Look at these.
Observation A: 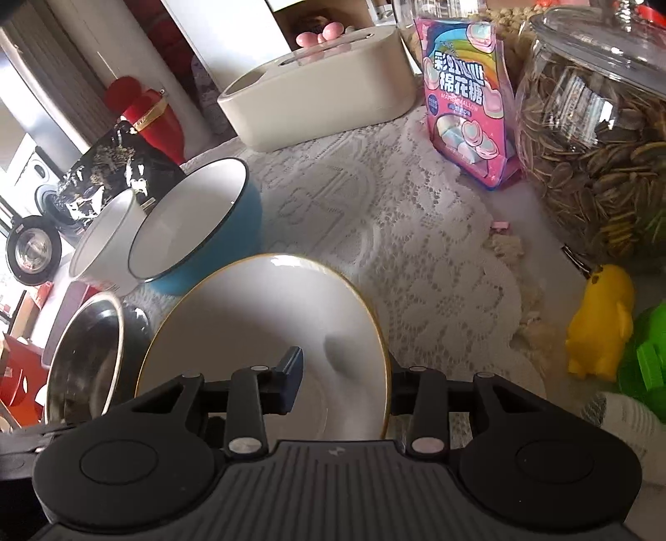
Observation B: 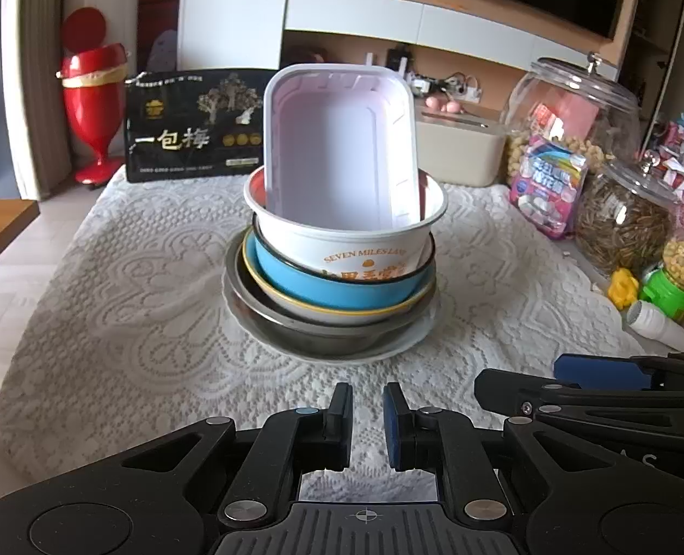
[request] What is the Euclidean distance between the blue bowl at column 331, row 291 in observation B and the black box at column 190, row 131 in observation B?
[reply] about 40.3 cm
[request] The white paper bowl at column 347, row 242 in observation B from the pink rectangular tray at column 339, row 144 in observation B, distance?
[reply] about 12.4 cm
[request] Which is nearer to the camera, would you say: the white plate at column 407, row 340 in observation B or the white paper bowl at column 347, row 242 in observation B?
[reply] the white paper bowl
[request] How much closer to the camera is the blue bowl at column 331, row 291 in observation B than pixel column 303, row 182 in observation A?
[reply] 5.5 cm
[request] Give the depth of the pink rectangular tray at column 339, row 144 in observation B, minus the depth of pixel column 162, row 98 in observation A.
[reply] -78.3 cm
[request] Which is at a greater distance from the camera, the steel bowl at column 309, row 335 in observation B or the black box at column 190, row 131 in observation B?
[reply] the black box
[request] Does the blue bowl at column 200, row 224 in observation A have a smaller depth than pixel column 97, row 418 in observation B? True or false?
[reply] false
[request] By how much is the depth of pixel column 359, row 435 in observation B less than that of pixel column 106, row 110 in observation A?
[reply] 80.8 cm
